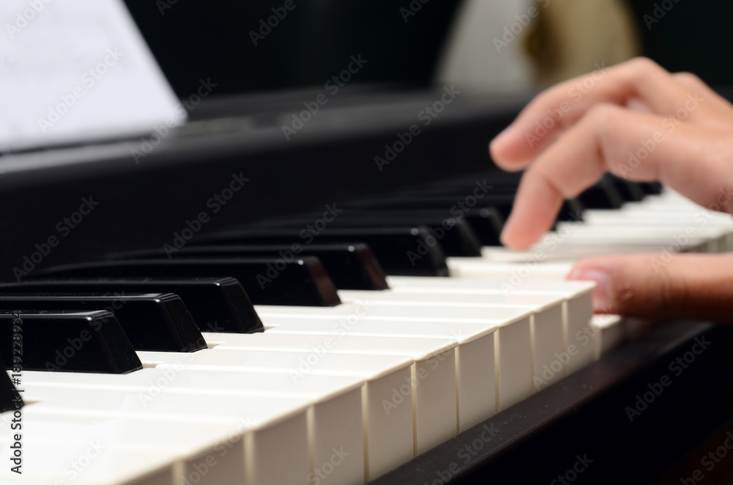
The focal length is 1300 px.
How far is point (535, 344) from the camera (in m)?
0.344
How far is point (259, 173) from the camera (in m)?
0.485
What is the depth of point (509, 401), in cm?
33.6
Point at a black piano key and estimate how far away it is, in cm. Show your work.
Position in the image: (245, 270)
Endpoints: (32, 275), (331, 283)
Apparent span = √((331 − 32)² + (283 − 275)²) = 299 px
Actual span ≈ 8.5 cm
Distance = focal length × actual span / apparent span = 1300 × 8.5 / 299 = 37.0 cm
